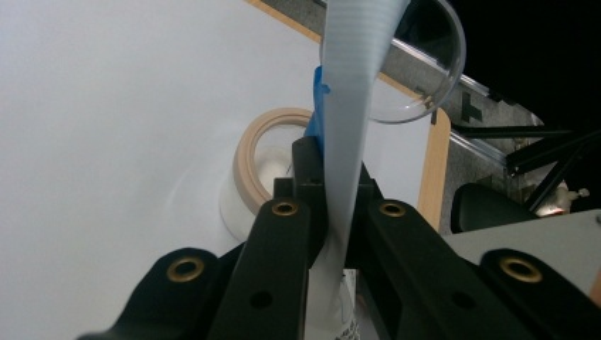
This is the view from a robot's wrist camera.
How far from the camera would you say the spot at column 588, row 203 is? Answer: Its depth is about 123.0 centimeters.
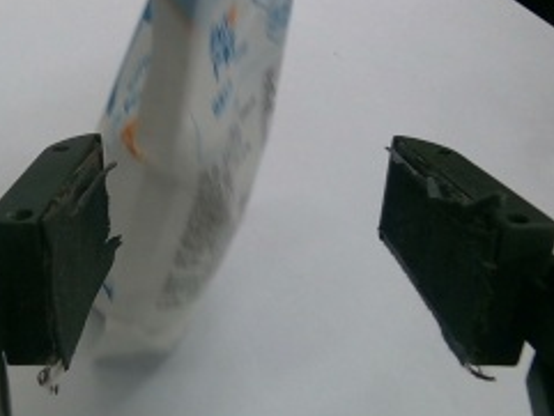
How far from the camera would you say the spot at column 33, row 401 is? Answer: Its depth is about 16.0 centimeters.
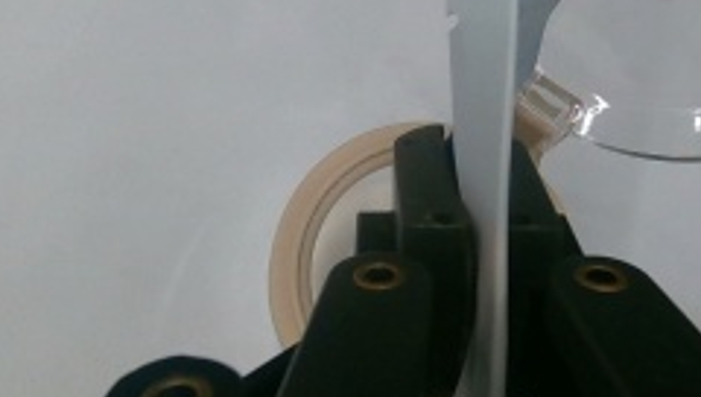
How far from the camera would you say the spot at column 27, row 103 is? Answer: Its depth is about 25.2 centimeters.
